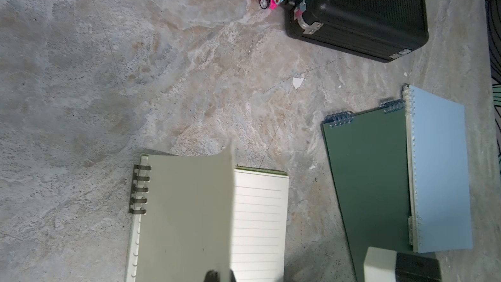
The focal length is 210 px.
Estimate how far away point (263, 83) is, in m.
0.28
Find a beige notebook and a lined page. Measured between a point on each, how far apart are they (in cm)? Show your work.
Beige notebook: at (247, 249), depth ≈ 25.6 cm
Lined page: at (262, 189), depth ≈ 26.6 cm
Difference in the image plane ≈ 6.8 cm
Depth difference = 26.6 − 25.6 = 1.0 cm
Straight-line distance = √(difference in the image plane² + depth difference²) = √(6.8² + 1.0²) = 6.9 cm
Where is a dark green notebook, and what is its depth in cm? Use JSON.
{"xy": [364, 143], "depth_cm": 33.2}
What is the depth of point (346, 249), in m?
0.31
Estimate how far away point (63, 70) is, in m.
0.20
